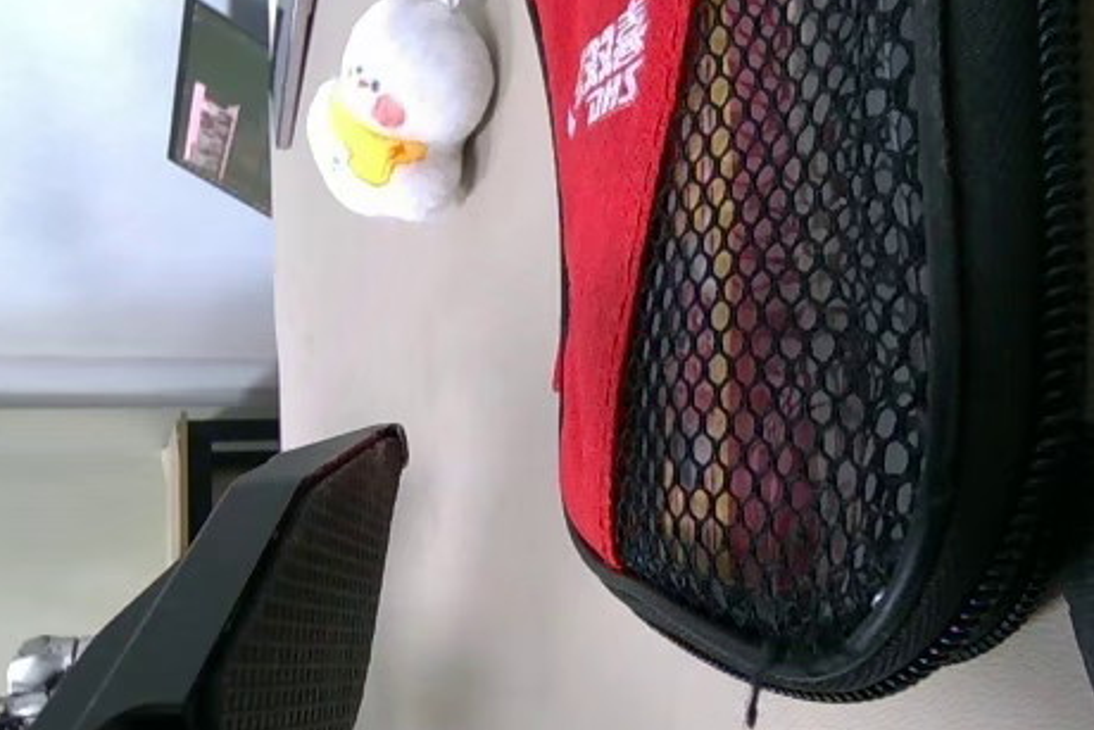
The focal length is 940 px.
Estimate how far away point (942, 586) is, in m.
0.087
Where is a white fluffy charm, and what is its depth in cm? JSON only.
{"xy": [388, 124], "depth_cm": 27.9}
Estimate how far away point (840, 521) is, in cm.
9.8
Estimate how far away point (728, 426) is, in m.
0.119
